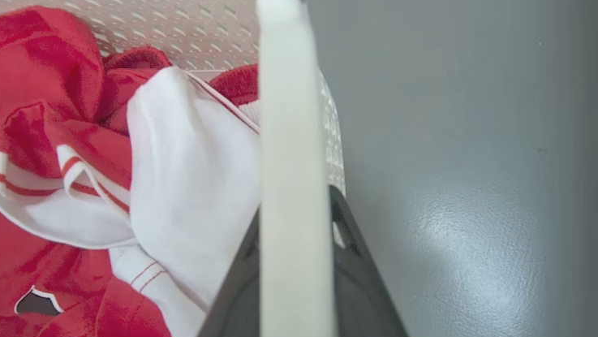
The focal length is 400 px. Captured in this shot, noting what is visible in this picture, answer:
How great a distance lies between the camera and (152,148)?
15.2 centimetres

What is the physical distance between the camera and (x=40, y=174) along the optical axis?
153 mm

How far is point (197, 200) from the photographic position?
0.509 feet

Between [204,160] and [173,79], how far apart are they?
33 mm

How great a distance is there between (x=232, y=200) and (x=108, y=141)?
5.6cm

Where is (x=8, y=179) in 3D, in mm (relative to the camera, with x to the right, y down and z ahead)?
(-109, 4, 143)

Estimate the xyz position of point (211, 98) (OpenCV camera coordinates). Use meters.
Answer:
(-0.035, -0.028, 0.158)

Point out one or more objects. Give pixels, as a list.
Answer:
- floor [473, 256]

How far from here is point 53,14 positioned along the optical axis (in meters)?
0.163

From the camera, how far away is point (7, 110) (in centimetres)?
15.8

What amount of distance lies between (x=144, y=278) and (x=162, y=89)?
77mm

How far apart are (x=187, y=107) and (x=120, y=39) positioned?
7.0 cm

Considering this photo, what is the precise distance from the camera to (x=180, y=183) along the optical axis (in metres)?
0.152

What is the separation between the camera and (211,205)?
15.7 centimetres

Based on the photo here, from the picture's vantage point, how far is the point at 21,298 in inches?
8.06
